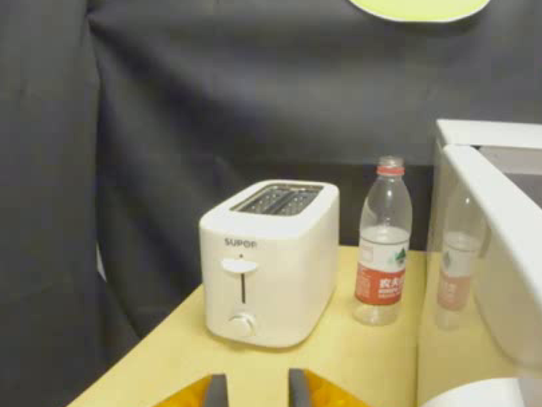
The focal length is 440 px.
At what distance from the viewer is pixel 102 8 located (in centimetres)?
76.4

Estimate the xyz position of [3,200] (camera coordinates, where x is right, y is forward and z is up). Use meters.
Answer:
(-0.446, 0.616, 0.001)

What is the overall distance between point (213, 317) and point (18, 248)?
15.75 inches

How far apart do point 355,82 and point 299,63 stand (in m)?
0.11

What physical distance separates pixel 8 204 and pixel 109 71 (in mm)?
377

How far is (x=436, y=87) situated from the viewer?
70.6 cm

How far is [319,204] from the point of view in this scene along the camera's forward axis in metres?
0.55

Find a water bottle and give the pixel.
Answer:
[383,263]

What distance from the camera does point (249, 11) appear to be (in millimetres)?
730

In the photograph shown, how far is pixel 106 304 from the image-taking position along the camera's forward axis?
882mm

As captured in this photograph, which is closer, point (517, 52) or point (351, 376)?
point (351, 376)

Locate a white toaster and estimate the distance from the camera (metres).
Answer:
[266,259], 0.459 metres

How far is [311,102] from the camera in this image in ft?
2.49

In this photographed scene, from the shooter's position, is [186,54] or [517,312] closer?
[517,312]

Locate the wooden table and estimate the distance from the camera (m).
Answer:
(363, 350), 0.493 m

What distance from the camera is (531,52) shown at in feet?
2.11

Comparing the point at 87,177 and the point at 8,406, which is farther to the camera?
the point at 87,177

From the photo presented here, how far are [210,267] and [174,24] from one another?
56.6 centimetres

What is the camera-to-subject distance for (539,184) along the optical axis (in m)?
0.38

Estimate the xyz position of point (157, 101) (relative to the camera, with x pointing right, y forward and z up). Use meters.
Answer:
(-0.230, 0.821, 0.234)
